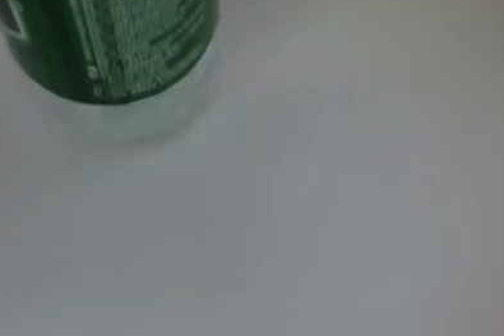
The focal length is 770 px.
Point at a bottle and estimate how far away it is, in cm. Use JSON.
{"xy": [109, 22], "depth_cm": 16.9}
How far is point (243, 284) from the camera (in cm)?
21.3
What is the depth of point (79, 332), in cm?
21.1
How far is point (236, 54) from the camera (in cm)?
23.6
